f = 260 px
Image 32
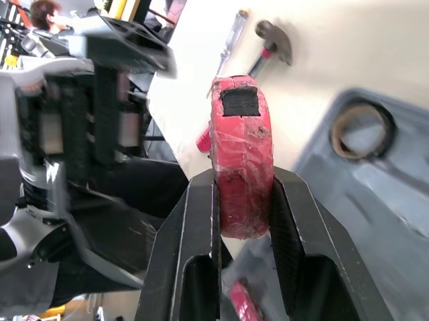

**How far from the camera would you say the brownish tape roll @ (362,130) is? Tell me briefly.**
Somewhere near 17.9 cm.

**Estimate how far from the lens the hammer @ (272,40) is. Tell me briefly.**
Approximately 27.3 cm.

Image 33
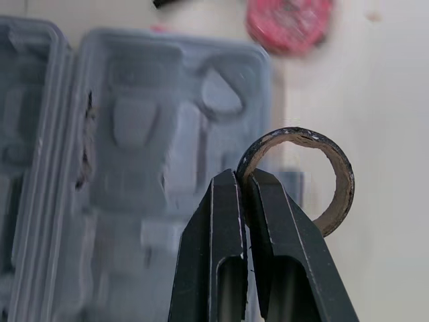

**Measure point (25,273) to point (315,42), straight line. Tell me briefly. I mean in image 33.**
Straight line: 22.6 cm.

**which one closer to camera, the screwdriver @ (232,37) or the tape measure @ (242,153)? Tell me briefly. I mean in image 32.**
the tape measure

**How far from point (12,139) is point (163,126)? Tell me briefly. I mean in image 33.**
The distance is about 8.9 cm.

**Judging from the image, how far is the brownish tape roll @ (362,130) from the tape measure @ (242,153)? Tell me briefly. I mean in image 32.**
Close to 14.0 cm.

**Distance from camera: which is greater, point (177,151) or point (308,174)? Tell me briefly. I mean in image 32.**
My answer is point (177,151).

